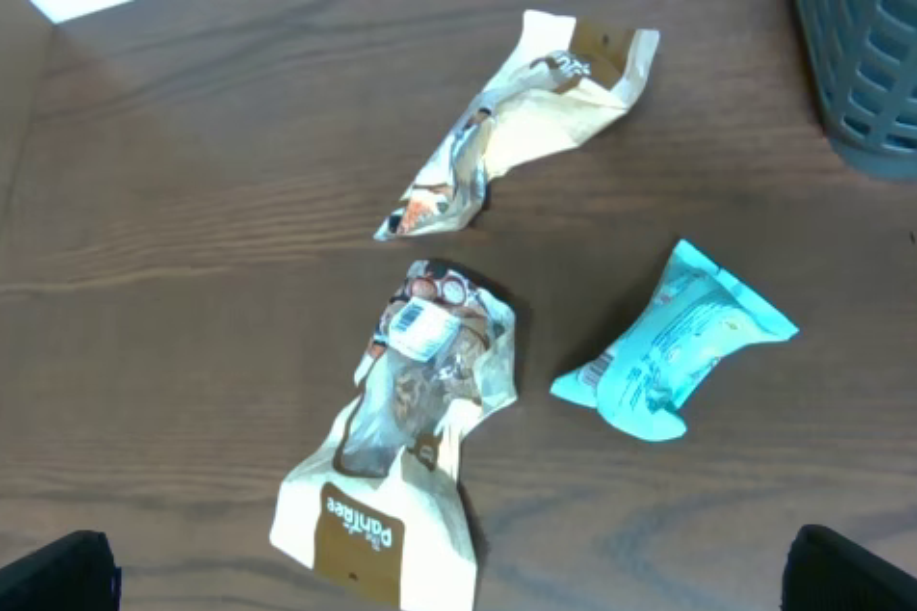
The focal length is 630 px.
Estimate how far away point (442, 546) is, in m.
0.362
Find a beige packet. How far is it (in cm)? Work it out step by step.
Location: (370, 517)
Edge pixels: (366, 596), (434, 262)
Apparent size = sqrt((434 - 366)^2 + (596 - 262)^2) = 341 px
Actual size ≈ 22.2 cm
Depth = focal length * actual size / apparent size = 630 * 22.2 / 341 = 41.0 cm
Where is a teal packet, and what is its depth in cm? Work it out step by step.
Location: (707, 317)
Edge pixels: (614, 425), (741, 283)
Apparent size = sqrt((741 - 614)^2 + (425 - 283)^2) = 191 px
Actual size ≈ 11.4 cm
Depth = focal length * actual size / apparent size = 630 * 11.4 / 191 = 37.6 cm
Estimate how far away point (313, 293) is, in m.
0.491
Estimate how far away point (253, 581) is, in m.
0.435
